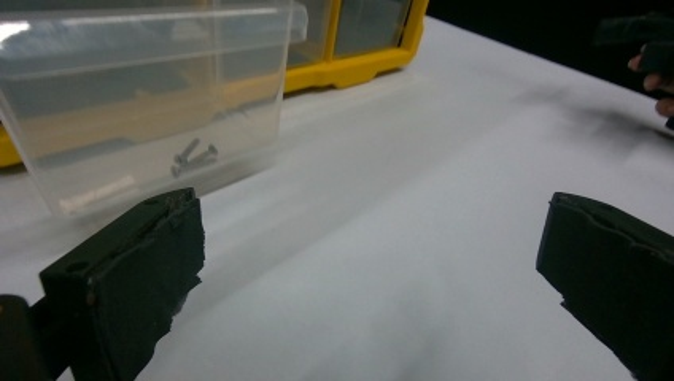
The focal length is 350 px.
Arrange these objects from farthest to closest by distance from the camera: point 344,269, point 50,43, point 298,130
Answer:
1. point 298,130
2. point 344,269
3. point 50,43

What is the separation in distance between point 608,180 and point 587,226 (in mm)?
284

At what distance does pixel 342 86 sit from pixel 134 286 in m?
0.300

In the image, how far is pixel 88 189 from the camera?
0.443 ft

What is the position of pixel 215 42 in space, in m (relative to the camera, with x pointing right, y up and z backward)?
(-0.046, 0.057, -0.130)

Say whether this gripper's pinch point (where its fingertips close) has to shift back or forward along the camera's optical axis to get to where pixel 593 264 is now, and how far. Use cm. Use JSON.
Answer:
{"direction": "back", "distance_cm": 3.9}

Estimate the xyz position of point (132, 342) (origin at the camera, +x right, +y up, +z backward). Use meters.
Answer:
(-0.036, -0.027, -0.061)

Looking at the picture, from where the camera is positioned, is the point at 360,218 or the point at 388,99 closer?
the point at 360,218

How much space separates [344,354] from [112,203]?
11.7cm

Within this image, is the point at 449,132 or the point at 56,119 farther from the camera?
the point at 449,132

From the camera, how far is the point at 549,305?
179mm

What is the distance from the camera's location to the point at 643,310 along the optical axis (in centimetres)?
6.4

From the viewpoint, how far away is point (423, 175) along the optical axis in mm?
249

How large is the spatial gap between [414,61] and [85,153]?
1.302ft

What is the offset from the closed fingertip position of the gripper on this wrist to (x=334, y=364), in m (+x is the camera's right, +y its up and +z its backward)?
(-0.011, -0.063, -0.025)

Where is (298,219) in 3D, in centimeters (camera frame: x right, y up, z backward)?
(-2.1, -1.7, -19.3)

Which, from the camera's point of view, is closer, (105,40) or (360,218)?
(105,40)

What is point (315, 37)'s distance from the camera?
0.963 feet

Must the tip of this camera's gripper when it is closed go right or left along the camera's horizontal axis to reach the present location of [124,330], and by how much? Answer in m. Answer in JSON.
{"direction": "left", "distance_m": 0.047}

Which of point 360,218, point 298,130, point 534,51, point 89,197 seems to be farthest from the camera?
point 534,51

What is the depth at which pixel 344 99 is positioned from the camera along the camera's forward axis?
318mm

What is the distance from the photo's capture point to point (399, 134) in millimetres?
289

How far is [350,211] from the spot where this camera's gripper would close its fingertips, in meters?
0.094

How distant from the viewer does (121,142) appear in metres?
0.135

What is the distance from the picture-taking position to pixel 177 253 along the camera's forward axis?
2.99 inches

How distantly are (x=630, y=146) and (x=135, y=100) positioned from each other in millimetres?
447

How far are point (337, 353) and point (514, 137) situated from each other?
0.274 m
